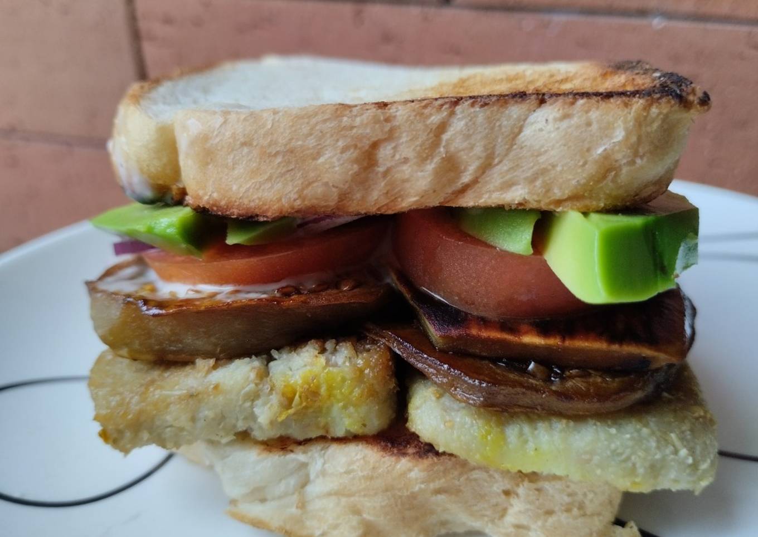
Input: Hey, how wide's the sandwich?
(A) 0.12 m (B) 0.08 m
Output: (A)
Input: Determine the length of the toasted bread slice @ <401, 134>.
(A) 0.11 m (B) 0.19 m
Output: (A)
Input: How far does the camera sit from the tomato slice @ <275, 256>?
(A) 0.33 m (B) 0.59 m (C) 0.10 m (D) 0.18 m
Output: (D)
